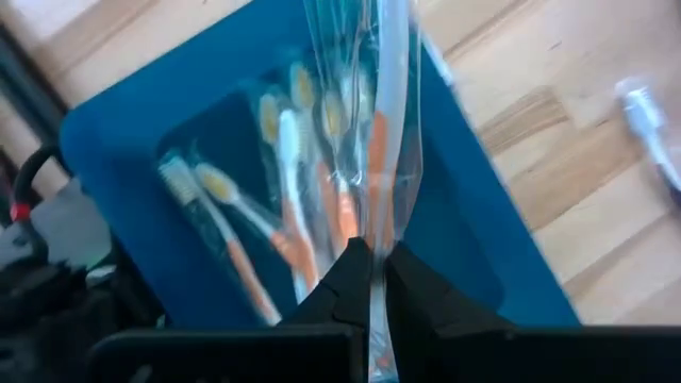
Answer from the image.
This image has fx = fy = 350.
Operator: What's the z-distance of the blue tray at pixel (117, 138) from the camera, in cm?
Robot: 19.3cm
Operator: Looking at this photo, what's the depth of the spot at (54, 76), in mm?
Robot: 230mm
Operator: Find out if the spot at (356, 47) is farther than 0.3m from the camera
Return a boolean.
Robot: False
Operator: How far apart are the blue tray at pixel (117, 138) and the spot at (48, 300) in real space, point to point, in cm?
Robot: 9.8cm
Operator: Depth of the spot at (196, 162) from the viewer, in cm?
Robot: 22.2cm
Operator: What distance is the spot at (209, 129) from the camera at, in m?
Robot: 0.224m
